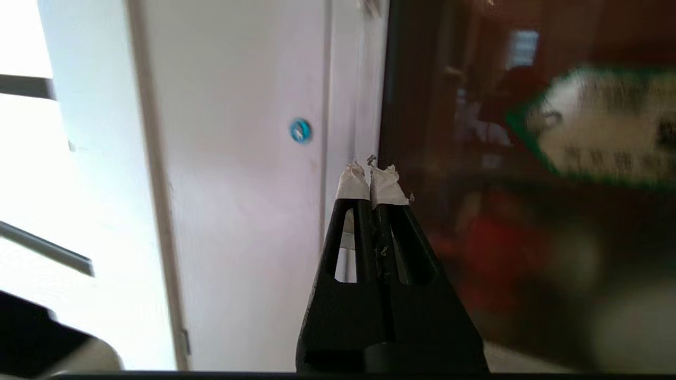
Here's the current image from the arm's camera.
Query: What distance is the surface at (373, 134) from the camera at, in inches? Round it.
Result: 18 inches.
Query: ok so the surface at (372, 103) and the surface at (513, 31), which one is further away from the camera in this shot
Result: The surface at (372, 103).
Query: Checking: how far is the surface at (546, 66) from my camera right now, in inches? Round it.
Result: 14 inches.
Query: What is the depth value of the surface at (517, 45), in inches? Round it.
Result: 14 inches.
